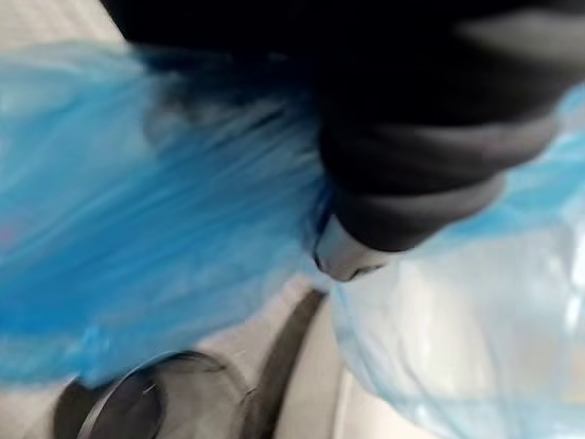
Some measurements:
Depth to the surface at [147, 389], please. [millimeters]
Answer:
approximately 545 millimeters
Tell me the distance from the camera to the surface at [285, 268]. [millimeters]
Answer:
approximately 138 millimeters
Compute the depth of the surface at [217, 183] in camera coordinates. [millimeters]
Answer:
approximately 109 millimeters
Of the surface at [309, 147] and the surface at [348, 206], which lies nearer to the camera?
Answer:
the surface at [348, 206]
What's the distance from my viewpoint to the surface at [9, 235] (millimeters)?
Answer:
approximately 118 millimeters
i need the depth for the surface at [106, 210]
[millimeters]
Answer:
approximately 118 millimeters
